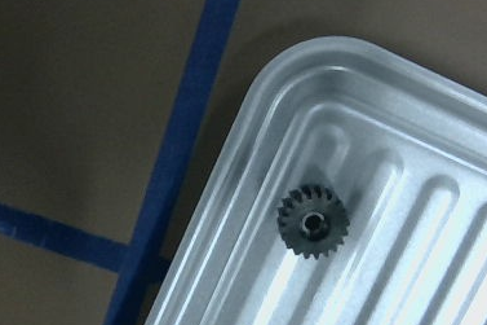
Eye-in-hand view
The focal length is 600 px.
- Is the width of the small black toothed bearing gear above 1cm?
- Yes.
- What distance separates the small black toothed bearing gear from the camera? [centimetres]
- Approximately 18.9cm.
